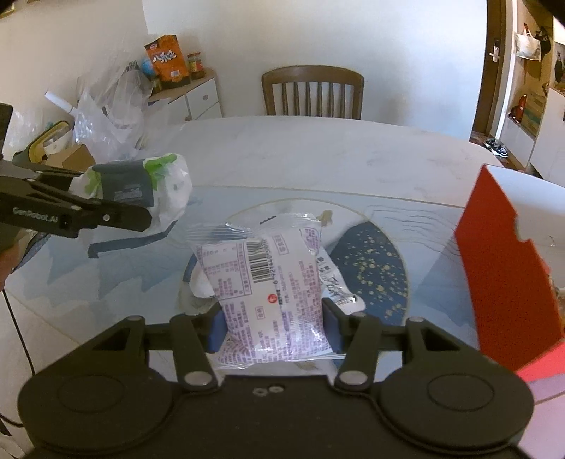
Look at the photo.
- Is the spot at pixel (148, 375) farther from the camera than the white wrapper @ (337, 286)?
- no
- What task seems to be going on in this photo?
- Picking up packaged items from a table
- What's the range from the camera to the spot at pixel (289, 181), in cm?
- approx. 39.1 cm
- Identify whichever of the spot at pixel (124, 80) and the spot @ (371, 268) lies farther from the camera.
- the spot at pixel (124, 80)
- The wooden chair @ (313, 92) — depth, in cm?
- approx. 105.8 cm
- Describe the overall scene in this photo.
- A black gripper holds a clear plastic package with pink and white printing and a barcode above a large light-coloured table. Another black gripper at the left holds a white and green package, and an open red-orange box stands on the right. Behind the table are a wooden chair, a white wall, and a cluttered corner with plastic bags and a small set of drawers.
